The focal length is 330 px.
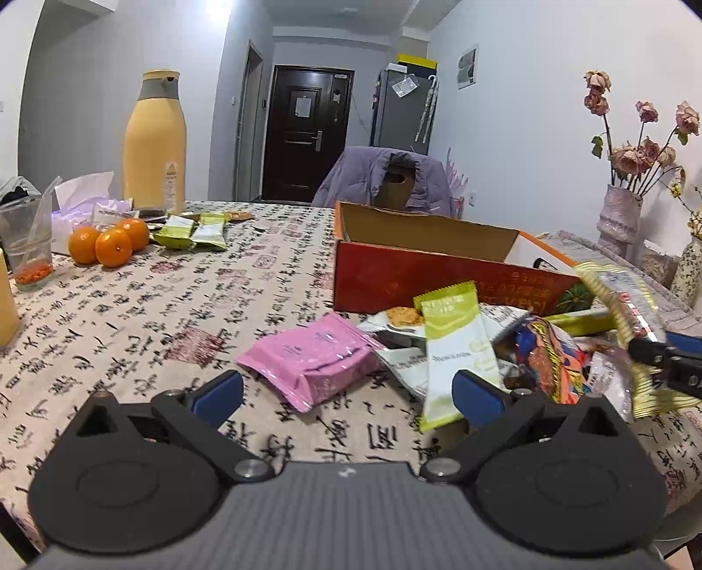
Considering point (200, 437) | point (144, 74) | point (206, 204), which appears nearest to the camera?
point (200, 437)

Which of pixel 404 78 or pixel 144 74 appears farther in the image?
pixel 404 78

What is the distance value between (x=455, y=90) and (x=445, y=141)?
0.472 m

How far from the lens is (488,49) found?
1.584 m

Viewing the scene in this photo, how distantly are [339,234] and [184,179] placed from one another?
1.515ft

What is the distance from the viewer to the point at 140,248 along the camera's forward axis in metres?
0.396

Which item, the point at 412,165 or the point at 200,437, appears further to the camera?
the point at 412,165

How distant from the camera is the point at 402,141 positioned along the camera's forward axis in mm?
2912

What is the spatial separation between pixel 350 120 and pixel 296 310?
4.709 meters

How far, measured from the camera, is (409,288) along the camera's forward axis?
30.6 centimetres

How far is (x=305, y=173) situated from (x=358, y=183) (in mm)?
3614

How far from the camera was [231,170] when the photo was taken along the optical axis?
123.80 inches

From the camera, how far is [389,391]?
0.721ft

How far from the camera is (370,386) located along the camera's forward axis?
0.222 metres

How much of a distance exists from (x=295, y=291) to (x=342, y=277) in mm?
68

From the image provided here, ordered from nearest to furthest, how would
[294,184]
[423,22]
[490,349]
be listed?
[490,349]
[423,22]
[294,184]

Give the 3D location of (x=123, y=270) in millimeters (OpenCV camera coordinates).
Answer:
(-278, -28, 335)

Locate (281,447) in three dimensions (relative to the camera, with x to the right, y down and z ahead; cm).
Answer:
(-3.7, 8.5, 16.3)

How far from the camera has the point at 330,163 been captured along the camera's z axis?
454.9cm

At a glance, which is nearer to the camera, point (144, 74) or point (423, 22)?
point (144, 74)

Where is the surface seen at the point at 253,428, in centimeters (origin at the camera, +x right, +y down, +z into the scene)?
(-5.5, 7.9, 17.3)

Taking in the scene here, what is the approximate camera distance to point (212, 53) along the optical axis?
202.1 cm

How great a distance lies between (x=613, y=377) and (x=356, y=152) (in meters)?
1.273
